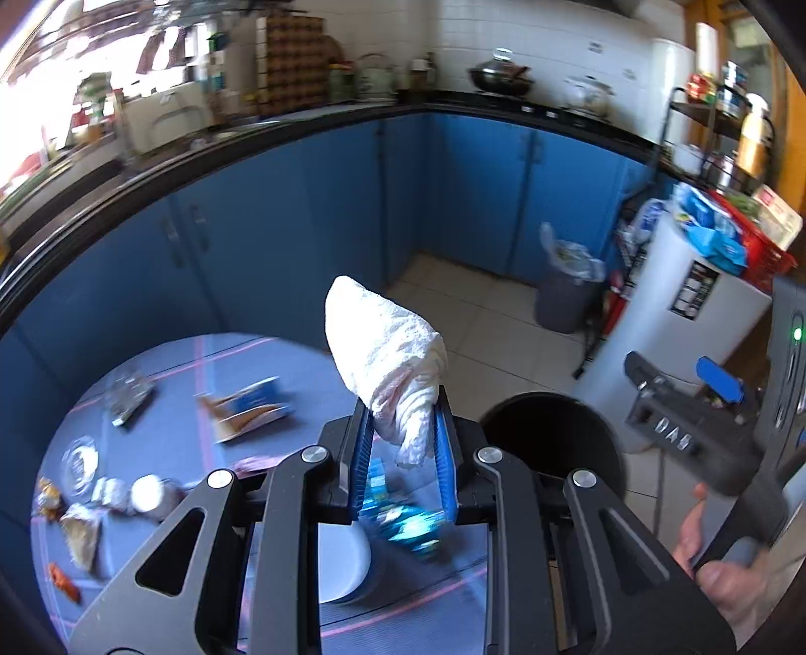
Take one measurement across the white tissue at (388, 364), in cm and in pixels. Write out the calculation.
True size ~ 3.8 cm
Opposite edges: (350, 390), (437, 332)
Apparent size = sqrt((437 - 350)**2 + (390 - 332)**2) = 105 px
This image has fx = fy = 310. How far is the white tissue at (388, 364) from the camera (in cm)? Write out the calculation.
Distance from the camera = focal length * true size / apparent size = 310 * 3.8 / 105 = 11.2 cm
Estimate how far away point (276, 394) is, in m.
0.285
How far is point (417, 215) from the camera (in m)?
1.381
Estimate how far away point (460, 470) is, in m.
0.076
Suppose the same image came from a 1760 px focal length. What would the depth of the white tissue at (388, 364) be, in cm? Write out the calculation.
Distance from the camera = focal length * true size / apparent size = 1760 * 3.8 / 105 = 63.7 cm
